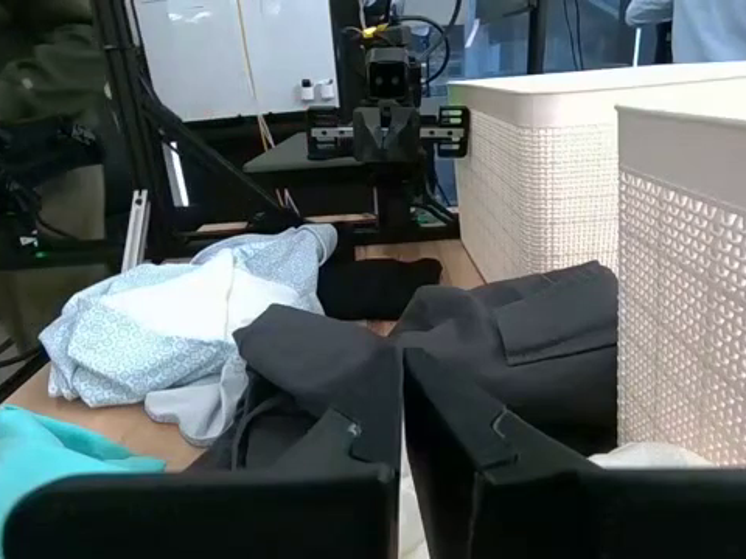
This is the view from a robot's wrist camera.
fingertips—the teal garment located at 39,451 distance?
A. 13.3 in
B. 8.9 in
B
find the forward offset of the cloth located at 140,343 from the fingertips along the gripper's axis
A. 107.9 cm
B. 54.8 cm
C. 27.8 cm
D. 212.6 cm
C
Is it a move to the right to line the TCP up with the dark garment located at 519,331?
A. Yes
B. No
A
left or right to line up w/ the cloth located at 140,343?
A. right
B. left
B
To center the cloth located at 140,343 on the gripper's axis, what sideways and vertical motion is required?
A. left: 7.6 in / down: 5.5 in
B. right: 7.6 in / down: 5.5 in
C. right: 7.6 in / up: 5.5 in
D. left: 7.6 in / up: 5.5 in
A
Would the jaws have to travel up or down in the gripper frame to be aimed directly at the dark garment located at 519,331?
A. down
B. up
A
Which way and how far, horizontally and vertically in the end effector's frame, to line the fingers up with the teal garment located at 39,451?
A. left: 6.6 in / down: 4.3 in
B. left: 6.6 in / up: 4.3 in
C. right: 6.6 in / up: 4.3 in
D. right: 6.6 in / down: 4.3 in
A
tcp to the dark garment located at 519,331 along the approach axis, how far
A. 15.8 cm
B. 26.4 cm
A
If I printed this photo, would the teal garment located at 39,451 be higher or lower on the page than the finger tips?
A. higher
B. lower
B
